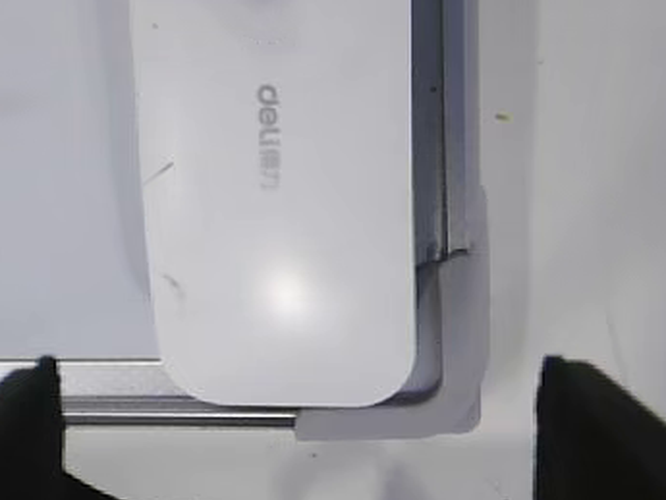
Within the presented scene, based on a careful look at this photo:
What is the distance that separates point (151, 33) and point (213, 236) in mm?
46

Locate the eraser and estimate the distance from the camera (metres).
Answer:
(275, 111), 0.201 metres

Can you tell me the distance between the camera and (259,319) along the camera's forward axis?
8.47 inches

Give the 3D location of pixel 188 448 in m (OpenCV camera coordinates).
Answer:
(-0.041, 0.056, 0.269)

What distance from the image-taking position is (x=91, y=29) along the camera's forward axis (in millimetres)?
236

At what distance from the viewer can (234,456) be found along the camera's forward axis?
0.269 meters

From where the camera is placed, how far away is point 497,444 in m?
0.262

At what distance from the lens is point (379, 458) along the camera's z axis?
10.47 inches

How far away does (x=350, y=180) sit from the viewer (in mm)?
204

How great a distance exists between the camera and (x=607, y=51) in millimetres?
235

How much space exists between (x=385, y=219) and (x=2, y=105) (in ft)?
0.355

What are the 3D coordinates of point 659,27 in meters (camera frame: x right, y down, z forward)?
(0.079, -0.054, 0.233)

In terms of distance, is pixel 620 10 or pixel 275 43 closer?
pixel 275 43

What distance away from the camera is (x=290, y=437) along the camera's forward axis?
0.873ft

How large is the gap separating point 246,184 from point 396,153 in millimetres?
33

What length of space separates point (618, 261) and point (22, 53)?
0.162 meters
